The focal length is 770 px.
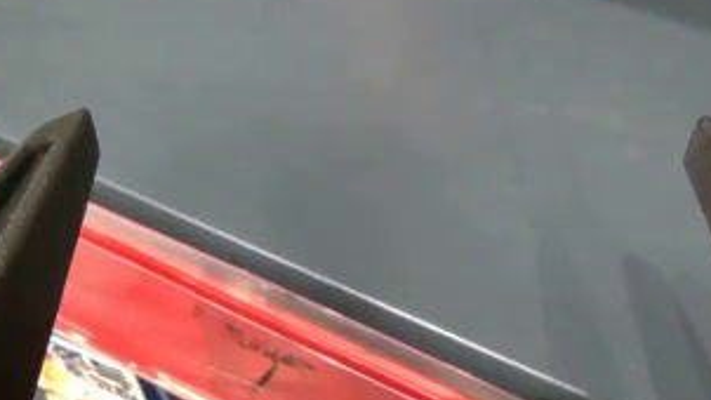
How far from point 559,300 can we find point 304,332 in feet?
0.19

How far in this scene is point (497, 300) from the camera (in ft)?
0.58

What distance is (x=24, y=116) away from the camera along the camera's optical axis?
0.673 ft

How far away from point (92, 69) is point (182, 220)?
59mm

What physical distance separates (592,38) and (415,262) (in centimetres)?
9.5

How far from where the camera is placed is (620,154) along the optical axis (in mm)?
202

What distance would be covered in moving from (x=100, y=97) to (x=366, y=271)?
90mm

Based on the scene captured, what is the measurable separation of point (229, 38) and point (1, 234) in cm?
14.1

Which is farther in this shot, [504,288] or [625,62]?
[625,62]

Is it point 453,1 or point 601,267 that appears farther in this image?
point 453,1

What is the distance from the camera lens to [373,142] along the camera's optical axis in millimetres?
203

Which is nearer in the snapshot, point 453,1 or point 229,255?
point 229,255

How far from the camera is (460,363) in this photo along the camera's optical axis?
0.17 meters

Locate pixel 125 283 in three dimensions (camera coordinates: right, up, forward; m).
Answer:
(-0.059, -0.021, 0.197)

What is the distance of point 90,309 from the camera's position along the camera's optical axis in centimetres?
20.9

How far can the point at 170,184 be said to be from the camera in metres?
0.19

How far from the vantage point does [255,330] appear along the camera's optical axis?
0.605 ft

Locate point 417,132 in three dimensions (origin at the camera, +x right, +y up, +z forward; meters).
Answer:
(0.017, 0.018, 0.205)

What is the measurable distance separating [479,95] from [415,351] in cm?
7.9

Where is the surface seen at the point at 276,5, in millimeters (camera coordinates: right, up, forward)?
(-24, 59, 232)

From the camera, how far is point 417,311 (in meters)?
0.18
